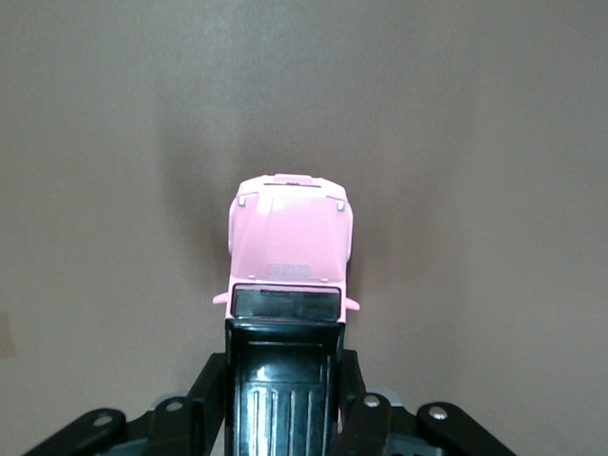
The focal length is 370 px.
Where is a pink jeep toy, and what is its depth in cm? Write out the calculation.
Position in the image: (290, 223)
Endpoints: (285, 317), (289, 174)
Size in the image = sqrt((289 - 285)^2 + (317 - 174)^2) = 143 px
Real size: about 5.4 cm
Distance from the camera = focal length * real size / size in the image = 370 * 5.4 / 143 = 14.0 cm
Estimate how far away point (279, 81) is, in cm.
16.2
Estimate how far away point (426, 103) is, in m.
0.17
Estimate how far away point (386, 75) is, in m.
0.16
